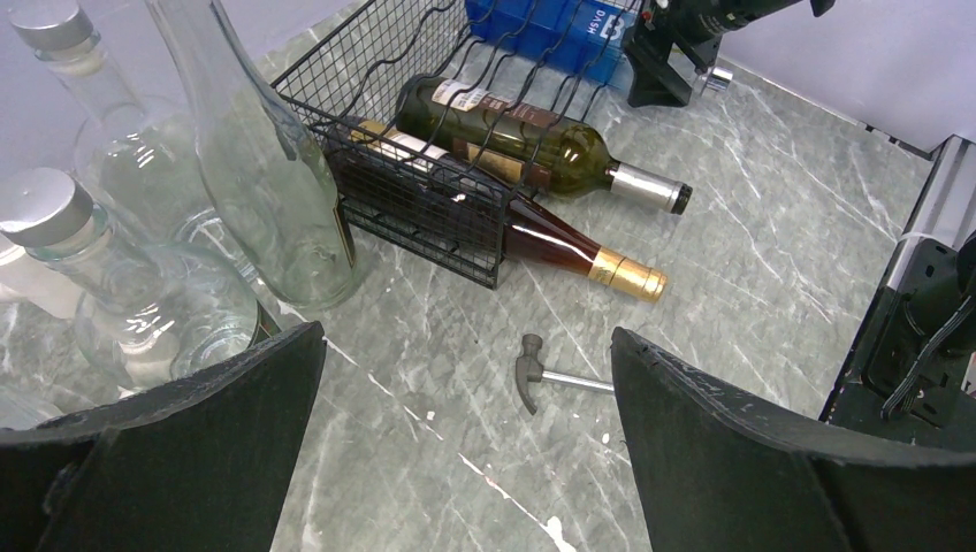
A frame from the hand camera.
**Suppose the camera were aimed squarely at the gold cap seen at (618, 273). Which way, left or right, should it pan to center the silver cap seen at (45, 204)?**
Left

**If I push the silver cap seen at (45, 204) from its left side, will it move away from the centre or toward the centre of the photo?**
Toward the centre

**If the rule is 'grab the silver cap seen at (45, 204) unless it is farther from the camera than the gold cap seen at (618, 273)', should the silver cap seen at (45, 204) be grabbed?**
Yes

